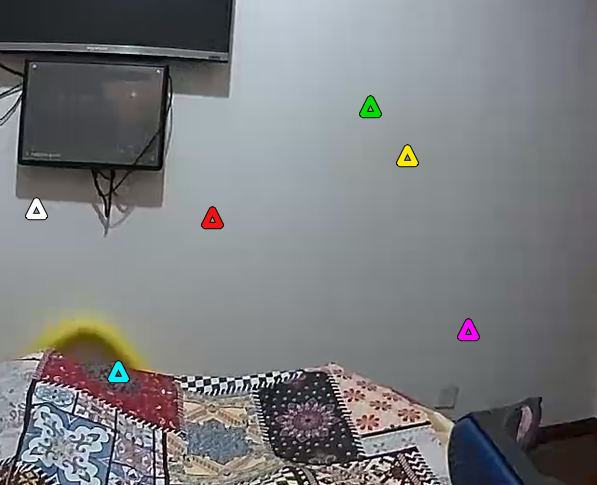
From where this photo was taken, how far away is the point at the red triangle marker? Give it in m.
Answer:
1.63 meters
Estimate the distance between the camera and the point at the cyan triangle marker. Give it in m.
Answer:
0.98 meters
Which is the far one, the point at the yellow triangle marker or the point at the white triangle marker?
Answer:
the point at the yellow triangle marker
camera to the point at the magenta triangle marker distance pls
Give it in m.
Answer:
1.95 meters
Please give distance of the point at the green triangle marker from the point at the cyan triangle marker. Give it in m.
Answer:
1.14 meters
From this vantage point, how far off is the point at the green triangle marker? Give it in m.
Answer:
1.74 meters
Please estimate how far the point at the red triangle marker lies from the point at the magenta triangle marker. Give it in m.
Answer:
0.98 meters
